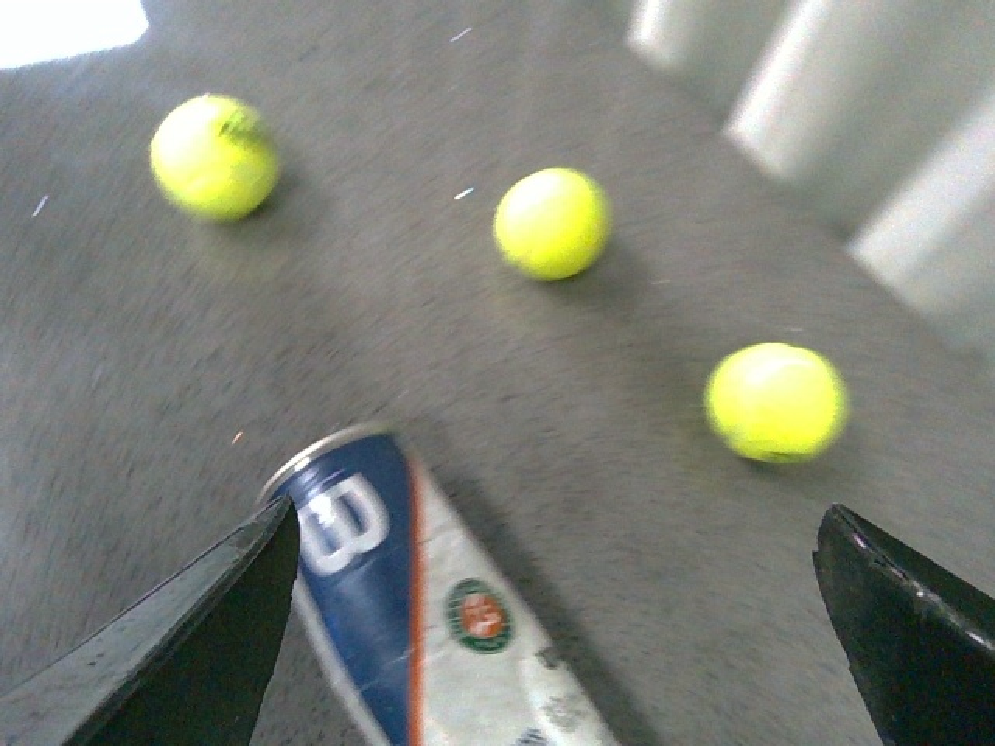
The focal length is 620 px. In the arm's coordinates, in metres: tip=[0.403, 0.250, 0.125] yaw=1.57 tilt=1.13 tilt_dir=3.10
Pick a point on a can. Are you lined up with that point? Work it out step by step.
Can: pixel (429, 645)
Spot straight below the gripper: (474, 679)
Offset right in the picture ≈ -0.018 m
Offset up in the picture ≈ 0.010 m
Picture right, in the arm's axes = (cos(yaw), sin(yaw)) = (cos(1.57), sin(1.57)) = (0.001, 1.000)
Picture up, in the arm's axes = (-sin(yaw), cos(yaw)) = (-1.000, 0.001)
Move = offset right * picture right + offset up * picture up = -0.018 * (0.001, 1.000) + 0.010 * (-1.000, 0.001) = (-0.010, -0.018) m
Goal = tip + move = (0.403, 0.250) + (-0.010, -0.018) = (0.393, 0.232) m
Length of the move = sqrt((-0.010)^2 + (-0.018)^2) = 0.021 m
Lined up (within 0.02 m)? 0.021 >= 0.02, so no
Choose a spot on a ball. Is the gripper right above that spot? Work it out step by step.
Ball: pixel (554, 216)
Spot straight below the gripper: (474, 679)
Offset right in the picture ≈ 0.037 m
Offset up in the picture ≈ 0.251 m
Picture right, in the arm's axes = (cos(yaw), sin(yaw)) = (cos(1.57), sin(1.57)) = (0.001, 1.000)
Picture up, in the arm's axes = (-sin(yaw), cos(yaw)) = (-1.000, 0.001)
Move = offset right * picture right + offset up * picture up = 0.037 * (0.001, 1.000) + 0.251 * (-1.000, 0.001) = (-0.251, 0.037) m
Goal = tip + move = (0.403, 0.250) + (-0.251, 0.037) = (0.152, 0.287) m
Length of the move = sqrt((-0.251)^2 + 0.037^2) = 0.254 m
Lined up (within 0.02 m)? 0.254 >= 0.02, so no
